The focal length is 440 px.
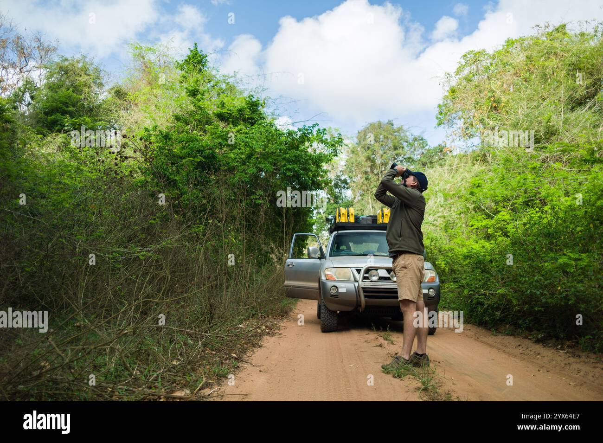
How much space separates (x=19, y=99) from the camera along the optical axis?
1082 inches

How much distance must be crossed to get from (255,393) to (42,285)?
3015 millimetres

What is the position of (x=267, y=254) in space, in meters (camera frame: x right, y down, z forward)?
(-0.96, 0.94, 12.62)

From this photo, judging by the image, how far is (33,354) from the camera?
11.3 ft

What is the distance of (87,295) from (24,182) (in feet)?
7.29

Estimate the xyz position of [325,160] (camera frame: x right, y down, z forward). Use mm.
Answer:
(905, -2258, 16391)

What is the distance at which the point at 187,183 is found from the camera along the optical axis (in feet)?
31.9

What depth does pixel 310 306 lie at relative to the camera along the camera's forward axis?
14.8m

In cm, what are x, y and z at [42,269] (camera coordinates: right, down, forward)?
(-305, 57, 520)

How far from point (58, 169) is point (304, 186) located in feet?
28.7

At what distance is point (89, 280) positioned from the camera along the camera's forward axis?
526 centimetres

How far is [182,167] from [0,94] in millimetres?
14597

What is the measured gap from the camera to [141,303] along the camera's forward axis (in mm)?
4988

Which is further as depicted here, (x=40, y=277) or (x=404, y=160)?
(x=404, y=160)

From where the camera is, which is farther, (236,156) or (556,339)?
(236,156)

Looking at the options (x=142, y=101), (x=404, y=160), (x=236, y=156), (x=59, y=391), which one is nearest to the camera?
(x=59, y=391)

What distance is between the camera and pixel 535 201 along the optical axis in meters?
9.79

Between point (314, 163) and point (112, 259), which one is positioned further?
point (314, 163)

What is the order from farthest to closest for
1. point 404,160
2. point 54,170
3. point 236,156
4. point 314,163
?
point 404,160
point 314,163
point 236,156
point 54,170

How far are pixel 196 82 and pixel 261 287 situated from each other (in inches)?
659

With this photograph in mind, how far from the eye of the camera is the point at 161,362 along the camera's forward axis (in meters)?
4.55

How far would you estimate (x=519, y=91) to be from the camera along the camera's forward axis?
17656mm

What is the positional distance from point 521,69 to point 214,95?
609 inches
